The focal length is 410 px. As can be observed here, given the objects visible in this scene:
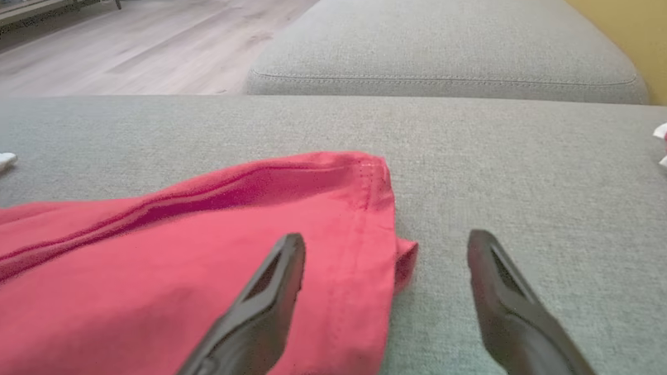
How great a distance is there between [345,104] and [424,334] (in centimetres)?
23.2

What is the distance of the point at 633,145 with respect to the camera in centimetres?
24.9

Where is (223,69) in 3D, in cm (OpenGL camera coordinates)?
(-42.1, 45.6, -166.6)

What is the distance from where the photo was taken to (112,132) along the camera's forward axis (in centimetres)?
31.4

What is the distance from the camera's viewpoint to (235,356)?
7.3cm

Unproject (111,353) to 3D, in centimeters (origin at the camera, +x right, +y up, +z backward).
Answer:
(-6.8, -5.2, -13.0)

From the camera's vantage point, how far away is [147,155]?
27.2 centimetres

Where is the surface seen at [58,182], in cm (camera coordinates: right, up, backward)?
(-16.0, 0.3, -25.4)

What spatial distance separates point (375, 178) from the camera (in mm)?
181

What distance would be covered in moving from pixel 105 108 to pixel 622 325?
397 millimetres

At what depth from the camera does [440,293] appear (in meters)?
0.158

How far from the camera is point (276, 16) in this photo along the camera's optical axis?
7.817 feet

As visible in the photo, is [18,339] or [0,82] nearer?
[18,339]

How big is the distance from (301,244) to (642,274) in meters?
0.150

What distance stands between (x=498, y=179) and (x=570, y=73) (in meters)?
0.352

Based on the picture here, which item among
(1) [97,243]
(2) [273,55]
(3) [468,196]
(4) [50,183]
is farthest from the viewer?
(2) [273,55]

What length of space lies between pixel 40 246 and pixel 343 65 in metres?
0.433

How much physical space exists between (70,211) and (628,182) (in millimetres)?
279

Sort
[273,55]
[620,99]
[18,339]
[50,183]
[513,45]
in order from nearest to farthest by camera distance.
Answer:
[18,339] < [50,183] < [620,99] < [513,45] < [273,55]

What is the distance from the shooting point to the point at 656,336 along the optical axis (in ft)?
0.437

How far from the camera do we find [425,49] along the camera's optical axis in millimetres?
536

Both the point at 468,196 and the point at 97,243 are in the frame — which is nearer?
the point at 97,243

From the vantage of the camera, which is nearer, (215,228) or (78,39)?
(215,228)
